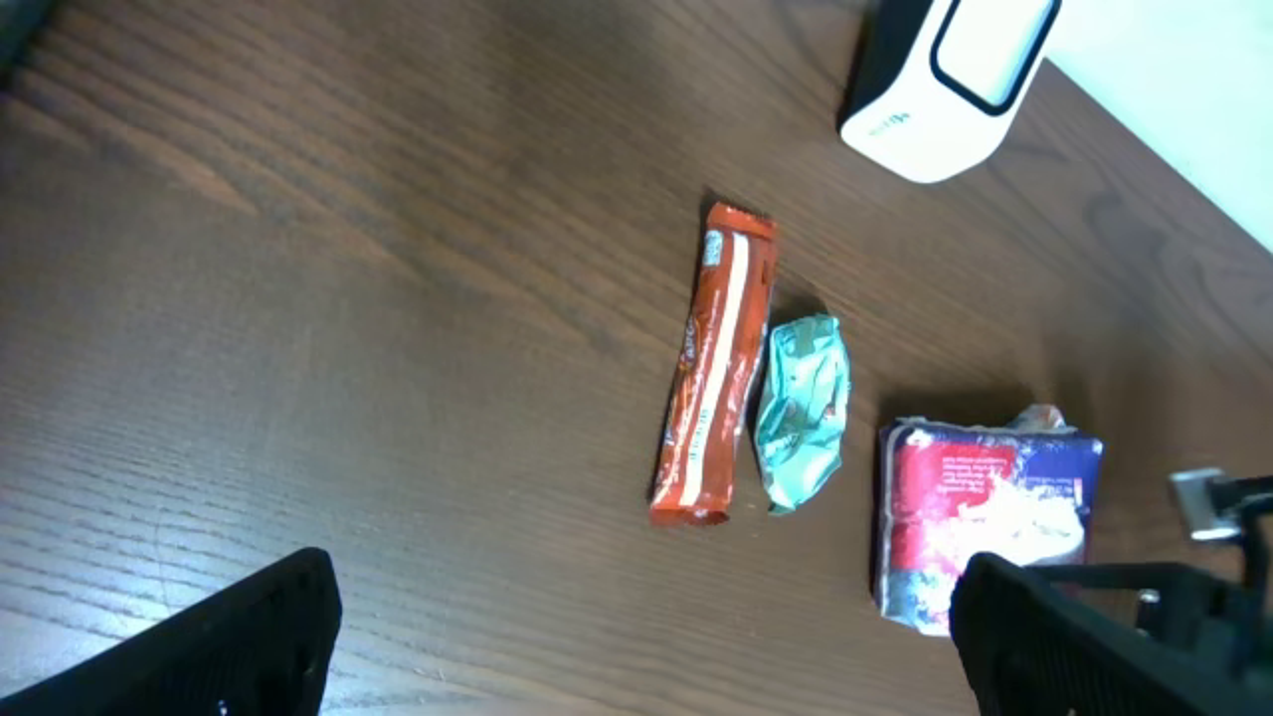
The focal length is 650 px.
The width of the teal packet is 0.049 metres.
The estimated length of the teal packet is 0.114 metres.
